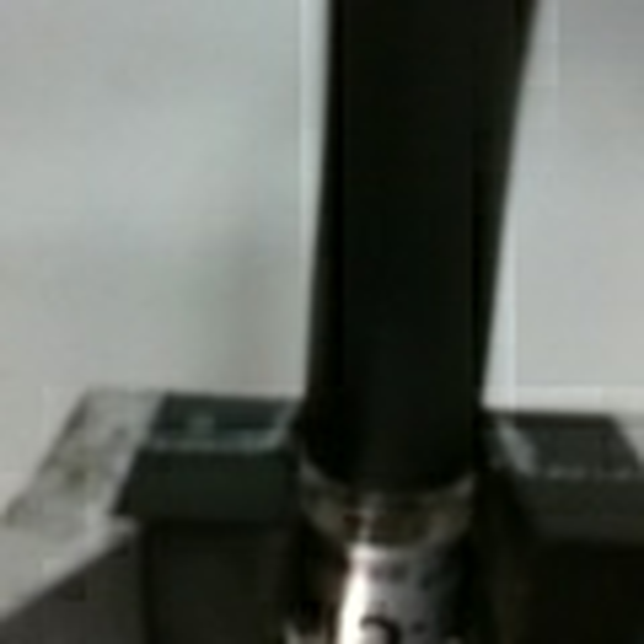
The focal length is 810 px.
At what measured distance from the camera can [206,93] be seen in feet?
0.367

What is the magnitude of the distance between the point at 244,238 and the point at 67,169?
1.07 inches

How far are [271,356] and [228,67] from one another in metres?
0.045

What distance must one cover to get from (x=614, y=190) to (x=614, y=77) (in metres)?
0.015

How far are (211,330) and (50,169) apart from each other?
33 mm

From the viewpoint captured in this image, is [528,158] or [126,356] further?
[126,356]

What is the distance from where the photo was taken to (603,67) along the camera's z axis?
0.105m

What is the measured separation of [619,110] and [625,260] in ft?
0.072

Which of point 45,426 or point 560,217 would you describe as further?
point 45,426

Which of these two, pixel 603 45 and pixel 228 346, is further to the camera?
pixel 228 346

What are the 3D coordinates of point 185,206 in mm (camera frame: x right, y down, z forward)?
(-24, -21, 120)

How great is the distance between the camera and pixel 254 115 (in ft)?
0.369

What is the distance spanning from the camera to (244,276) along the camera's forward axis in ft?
0.410

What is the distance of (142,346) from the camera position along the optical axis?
0.437 ft

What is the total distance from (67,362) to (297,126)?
5.7 cm

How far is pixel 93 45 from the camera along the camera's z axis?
0.362 feet

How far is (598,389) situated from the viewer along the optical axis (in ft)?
0.425

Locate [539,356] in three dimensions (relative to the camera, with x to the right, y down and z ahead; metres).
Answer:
(0.030, 0.001, 0.128)

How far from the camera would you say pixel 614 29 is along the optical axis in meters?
0.103

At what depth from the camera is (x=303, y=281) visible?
12.4 cm

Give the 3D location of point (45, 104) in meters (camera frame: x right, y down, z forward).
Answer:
(-0.042, -0.034, 0.115)
